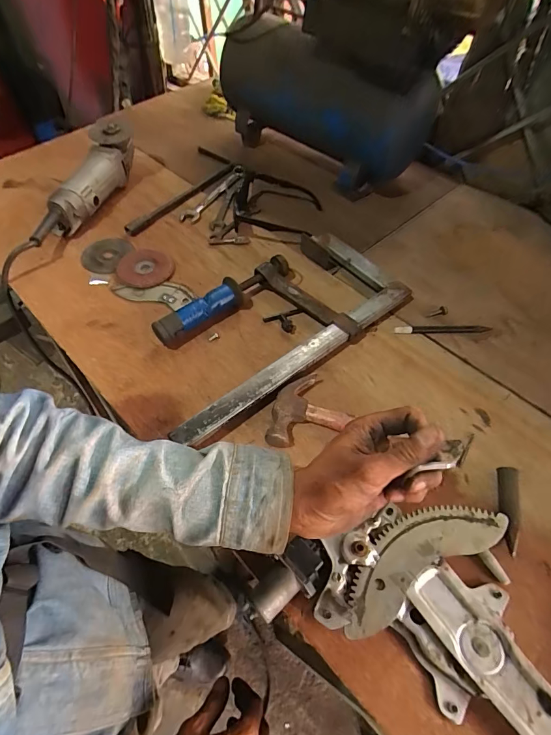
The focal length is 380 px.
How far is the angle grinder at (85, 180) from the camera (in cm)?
64.4
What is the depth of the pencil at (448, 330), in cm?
52.2
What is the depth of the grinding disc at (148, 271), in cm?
59.3
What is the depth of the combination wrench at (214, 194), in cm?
69.1
